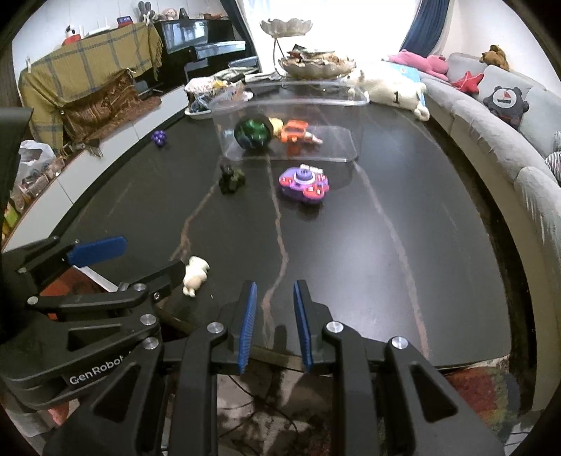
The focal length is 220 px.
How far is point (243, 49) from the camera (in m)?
1.939
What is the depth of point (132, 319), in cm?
7.0
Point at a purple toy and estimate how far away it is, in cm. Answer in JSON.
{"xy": [304, 184], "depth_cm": 23.8}
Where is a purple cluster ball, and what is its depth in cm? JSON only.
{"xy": [160, 138], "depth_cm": 41.9}
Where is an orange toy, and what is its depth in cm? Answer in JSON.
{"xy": [296, 130], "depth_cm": 27.6}
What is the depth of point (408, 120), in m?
0.422
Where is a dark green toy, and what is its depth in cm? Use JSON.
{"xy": [231, 180], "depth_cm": 25.7}
